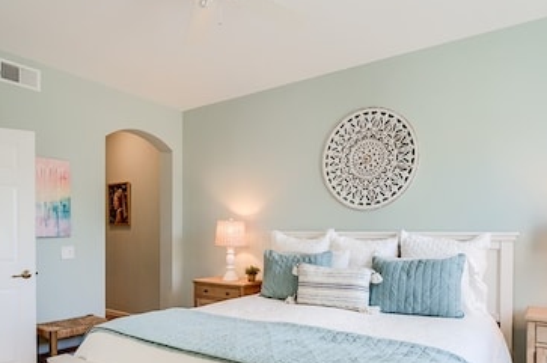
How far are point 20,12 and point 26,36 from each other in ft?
1.32

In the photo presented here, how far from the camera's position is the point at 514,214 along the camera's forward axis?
299cm

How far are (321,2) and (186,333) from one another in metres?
2.22

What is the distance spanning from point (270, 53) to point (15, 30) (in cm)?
195

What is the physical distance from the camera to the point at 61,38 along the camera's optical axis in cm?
341

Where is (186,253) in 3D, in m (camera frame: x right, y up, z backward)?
(-1.07, -0.91, -4.98)

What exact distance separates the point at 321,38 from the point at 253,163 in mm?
1569

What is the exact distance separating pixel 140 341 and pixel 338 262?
1604 mm

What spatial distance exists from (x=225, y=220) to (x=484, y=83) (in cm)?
271

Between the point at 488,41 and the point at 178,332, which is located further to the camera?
the point at 488,41

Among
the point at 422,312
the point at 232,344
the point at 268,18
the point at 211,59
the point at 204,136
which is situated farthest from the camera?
the point at 204,136

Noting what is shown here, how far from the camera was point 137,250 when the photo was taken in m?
5.61

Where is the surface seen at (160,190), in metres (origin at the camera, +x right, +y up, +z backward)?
(-1.42, -0.14, -5.22)

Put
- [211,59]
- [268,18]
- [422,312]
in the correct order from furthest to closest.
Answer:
[211,59] > [268,18] > [422,312]

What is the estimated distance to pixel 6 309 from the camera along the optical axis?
316cm

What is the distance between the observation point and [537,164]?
9.71 ft

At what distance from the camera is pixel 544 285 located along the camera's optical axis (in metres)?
2.82

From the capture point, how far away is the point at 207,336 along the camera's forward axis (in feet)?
6.49

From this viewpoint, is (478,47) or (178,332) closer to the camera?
(178,332)

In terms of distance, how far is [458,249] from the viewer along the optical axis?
2.86m

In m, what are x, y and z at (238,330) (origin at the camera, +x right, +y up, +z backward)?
(-0.18, -0.78, -2.07)

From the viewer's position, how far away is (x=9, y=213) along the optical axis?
10.7 feet

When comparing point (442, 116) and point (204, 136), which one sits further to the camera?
point (204, 136)
